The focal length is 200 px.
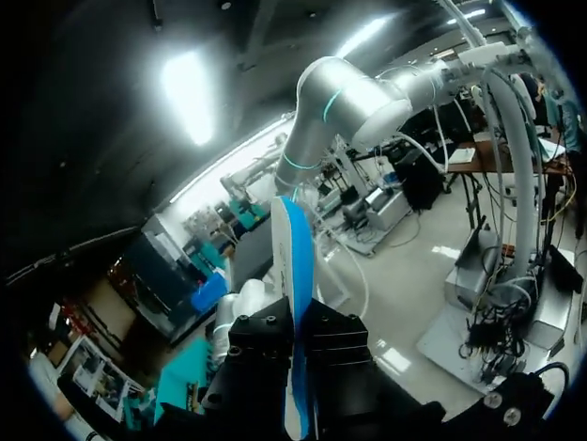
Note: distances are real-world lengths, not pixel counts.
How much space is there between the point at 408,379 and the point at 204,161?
18.984 ft

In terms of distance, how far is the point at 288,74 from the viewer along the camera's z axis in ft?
12.076

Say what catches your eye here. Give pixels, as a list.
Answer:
- insole [296, 297]

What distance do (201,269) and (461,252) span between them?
209.6cm

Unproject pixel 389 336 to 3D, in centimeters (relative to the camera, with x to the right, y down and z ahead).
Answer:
(59.2, 71.4, 97.1)

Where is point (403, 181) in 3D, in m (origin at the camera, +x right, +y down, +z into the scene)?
(1.153, -0.419, 1.836)

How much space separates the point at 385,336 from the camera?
3.257 feet

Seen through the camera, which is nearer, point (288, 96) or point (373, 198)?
point (373, 198)

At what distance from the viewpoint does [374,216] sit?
1846 millimetres

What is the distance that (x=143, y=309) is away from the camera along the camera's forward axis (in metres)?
2.762

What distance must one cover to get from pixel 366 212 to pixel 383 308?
1.010m

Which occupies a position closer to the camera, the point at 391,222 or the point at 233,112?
the point at 391,222

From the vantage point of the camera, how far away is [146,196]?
4.592m

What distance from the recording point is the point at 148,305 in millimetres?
2888

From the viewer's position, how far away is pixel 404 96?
259mm

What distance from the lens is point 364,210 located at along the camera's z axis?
7.394 ft

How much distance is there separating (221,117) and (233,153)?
1.280m

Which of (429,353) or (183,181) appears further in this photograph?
(183,181)
